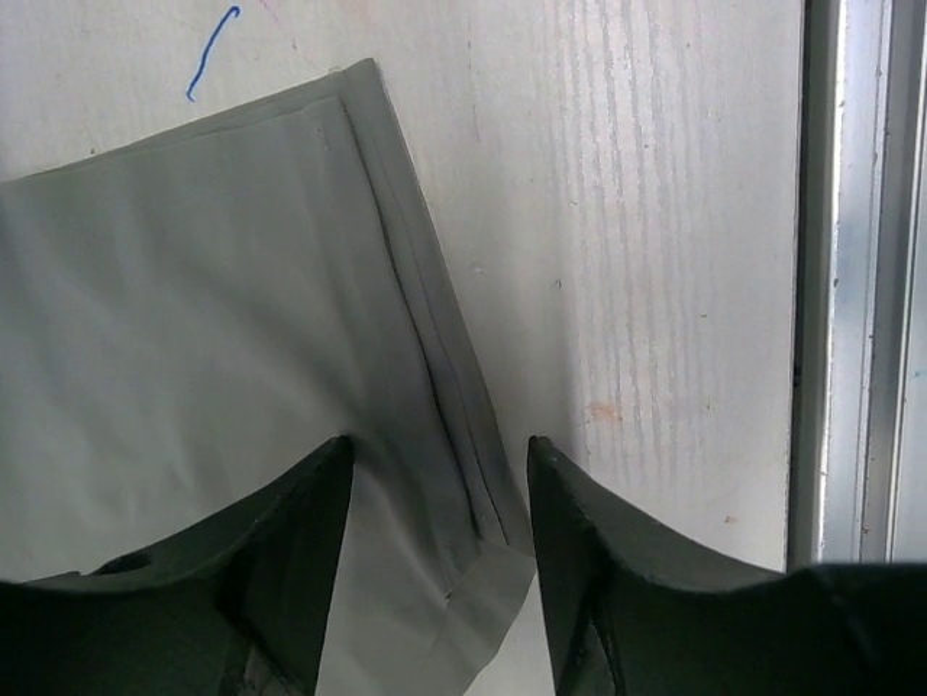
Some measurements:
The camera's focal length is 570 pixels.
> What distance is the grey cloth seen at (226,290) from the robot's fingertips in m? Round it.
approximately 0.07 m
